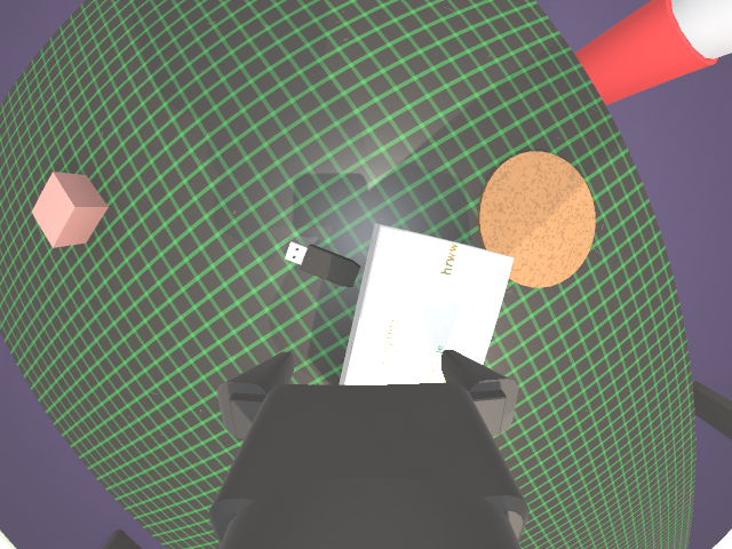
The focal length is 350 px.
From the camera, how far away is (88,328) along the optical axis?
23.8 centimetres

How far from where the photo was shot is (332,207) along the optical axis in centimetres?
22.6

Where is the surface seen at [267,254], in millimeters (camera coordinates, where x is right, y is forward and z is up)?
(-66, 230, 13)

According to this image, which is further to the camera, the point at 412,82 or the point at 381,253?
the point at 412,82

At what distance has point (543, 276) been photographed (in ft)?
0.757

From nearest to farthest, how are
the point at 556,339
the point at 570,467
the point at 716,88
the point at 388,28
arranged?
the point at 388,28, the point at 556,339, the point at 570,467, the point at 716,88

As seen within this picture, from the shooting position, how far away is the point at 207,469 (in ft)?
0.852

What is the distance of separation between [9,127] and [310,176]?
1.116 ft

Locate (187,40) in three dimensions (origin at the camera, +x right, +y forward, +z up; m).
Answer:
(-0.136, 0.203, 0.178)

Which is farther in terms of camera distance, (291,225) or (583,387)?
(583,387)

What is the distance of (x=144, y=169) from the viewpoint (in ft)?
0.718

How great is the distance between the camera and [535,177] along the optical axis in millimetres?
219

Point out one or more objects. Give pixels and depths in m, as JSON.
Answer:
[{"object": "block", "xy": [69, 209], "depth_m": 0.183}, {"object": "plug", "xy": [324, 263], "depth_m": 0.221}, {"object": "coaster", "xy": [538, 217], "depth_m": 0.224}, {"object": "box", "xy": [421, 307], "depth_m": 0.165}]

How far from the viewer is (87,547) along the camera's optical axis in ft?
4.270

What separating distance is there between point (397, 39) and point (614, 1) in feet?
4.953

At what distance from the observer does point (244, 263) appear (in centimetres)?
23.1

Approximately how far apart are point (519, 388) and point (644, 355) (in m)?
0.136

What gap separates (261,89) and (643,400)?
1.405 ft
